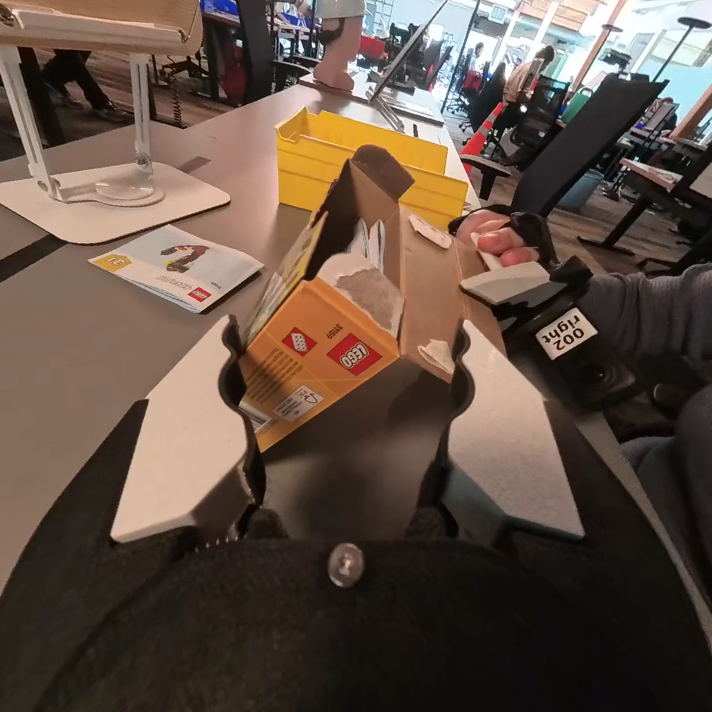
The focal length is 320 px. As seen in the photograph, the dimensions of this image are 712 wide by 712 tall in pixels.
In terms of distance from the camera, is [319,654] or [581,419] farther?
[581,419]

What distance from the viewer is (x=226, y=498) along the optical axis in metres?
0.07

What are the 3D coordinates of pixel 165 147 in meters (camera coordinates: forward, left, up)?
(0.547, 0.338, 0.370)

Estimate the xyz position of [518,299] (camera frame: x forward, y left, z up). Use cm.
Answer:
(19.8, -10.1, 3.6)

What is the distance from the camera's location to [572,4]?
4751 millimetres

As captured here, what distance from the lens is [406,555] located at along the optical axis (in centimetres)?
5.2

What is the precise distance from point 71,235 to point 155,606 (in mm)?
416

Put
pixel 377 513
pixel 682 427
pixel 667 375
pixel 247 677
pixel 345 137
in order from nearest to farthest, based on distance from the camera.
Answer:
pixel 247 677
pixel 377 513
pixel 682 427
pixel 667 375
pixel 345 137

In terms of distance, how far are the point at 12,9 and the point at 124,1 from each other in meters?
0.13

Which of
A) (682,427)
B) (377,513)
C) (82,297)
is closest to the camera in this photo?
(377,513)

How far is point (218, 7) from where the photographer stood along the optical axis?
3154mm

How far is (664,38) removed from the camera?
4.49m

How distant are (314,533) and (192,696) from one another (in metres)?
0.17

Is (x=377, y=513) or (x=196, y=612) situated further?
(x=377, y=513)

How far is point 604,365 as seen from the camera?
24.6cm

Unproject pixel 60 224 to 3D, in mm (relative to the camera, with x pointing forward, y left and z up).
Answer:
(330, 316, 142)

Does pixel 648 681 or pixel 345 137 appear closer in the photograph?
pixel 648 681

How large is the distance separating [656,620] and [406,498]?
0.603 ft

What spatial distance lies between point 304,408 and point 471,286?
110 millimetres

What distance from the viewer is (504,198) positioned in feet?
11.17

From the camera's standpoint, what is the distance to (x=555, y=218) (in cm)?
335.9

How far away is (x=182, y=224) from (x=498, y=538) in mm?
457

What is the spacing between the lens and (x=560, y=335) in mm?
274
